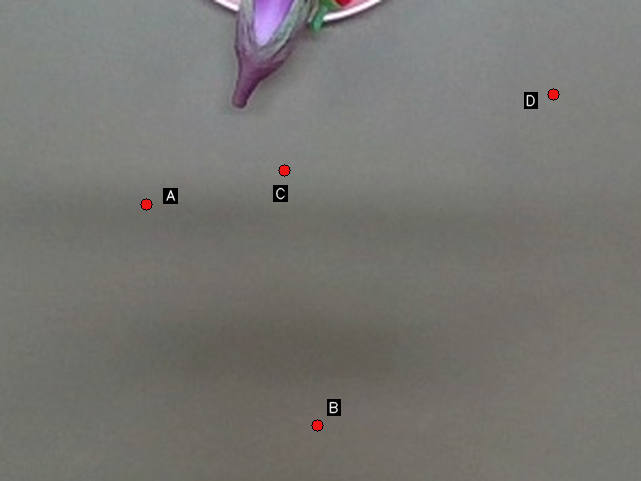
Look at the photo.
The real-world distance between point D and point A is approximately 275 mm.
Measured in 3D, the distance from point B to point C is 182 mm.
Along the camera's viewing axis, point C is 549 mm out.
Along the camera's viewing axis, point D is 541 mm out.
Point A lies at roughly 552 mm from the camera.
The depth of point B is 591 mm.
